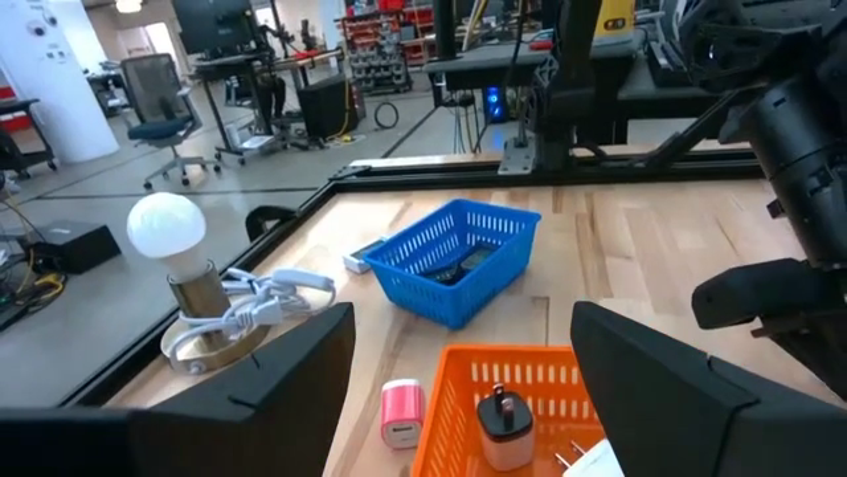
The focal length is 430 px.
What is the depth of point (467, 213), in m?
0.49
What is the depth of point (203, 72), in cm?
398.9
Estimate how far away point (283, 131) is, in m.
4.61
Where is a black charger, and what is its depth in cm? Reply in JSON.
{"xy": [503, 414], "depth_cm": 24.9}
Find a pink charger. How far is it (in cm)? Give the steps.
Pixel: (401, 411)
Edge pixels: (402, 379), (402, 448)
Span in pixels = 448 - 379 = 69 px
True span: about 4.3 cm
Depth = focal length * true span / span in pixels = 430 * 4.3 / 69 = 26.8 cm
